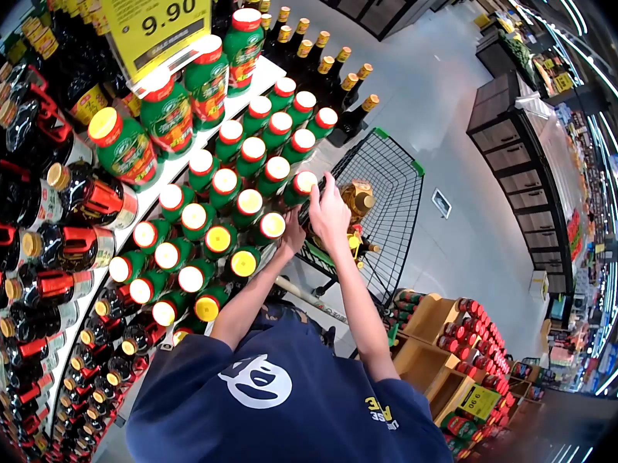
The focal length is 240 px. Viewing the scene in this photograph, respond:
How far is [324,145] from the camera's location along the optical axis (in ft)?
2.615

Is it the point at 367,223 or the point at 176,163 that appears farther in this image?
the point at 367,223

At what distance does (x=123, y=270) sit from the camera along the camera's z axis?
38.2 cm

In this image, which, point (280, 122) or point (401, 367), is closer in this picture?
point (280, 122)

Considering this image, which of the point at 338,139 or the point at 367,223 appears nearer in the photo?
the point at 338,139

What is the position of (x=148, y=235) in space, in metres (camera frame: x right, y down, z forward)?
(-0.327, 0.008, 0.407)

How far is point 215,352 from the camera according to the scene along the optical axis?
0.289m

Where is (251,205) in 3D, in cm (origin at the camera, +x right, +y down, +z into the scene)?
(-11.8, -5.3, 47.7)

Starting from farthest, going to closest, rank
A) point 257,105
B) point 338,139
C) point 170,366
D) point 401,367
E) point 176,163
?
point 401,367 > point 338,139 > point 257,105 > point 176,163 > point 170,366

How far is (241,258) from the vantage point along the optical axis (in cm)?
46.9

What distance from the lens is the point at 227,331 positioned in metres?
0.397

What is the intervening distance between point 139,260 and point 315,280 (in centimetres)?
130.2

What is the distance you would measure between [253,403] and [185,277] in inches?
11.91

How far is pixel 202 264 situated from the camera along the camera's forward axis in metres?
0.476

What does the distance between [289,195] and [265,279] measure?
206mm

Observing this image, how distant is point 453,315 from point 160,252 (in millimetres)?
1527

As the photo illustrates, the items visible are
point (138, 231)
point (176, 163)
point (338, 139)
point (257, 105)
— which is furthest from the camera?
point (338, 139)

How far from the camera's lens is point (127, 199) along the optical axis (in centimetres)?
35.4

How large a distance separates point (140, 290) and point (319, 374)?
0.384 meters

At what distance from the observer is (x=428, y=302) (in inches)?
57.86

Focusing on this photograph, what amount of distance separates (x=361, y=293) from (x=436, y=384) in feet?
3.364

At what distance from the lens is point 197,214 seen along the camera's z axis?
438 millimetres

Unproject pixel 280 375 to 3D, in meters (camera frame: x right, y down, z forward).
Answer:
(-0.035, 0.183, 0.260)
